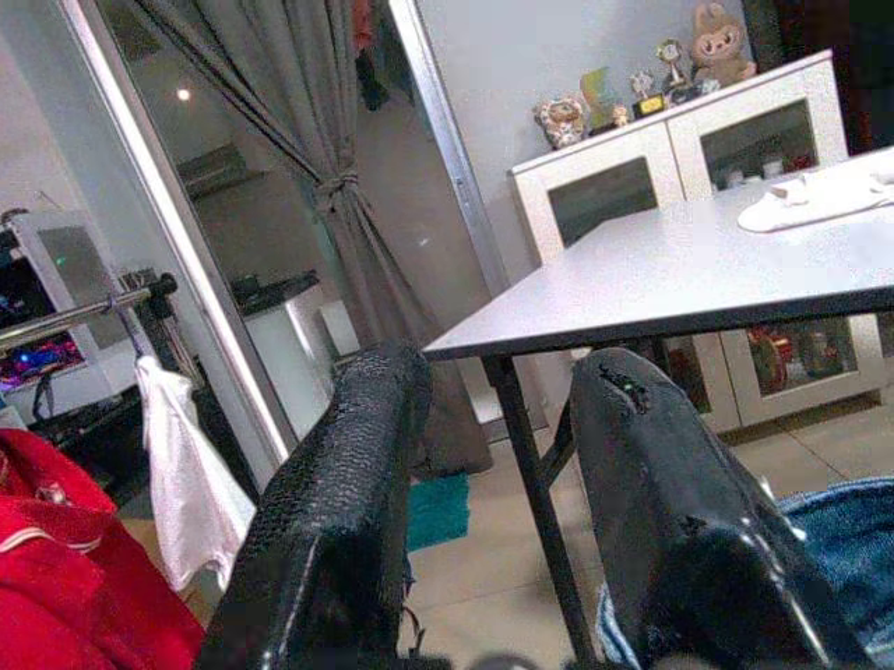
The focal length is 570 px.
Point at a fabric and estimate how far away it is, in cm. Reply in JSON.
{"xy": [203, 512], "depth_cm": 69.6}
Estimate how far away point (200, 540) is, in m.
0.70
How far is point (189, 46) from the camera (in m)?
1.46
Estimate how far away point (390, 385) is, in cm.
7.8
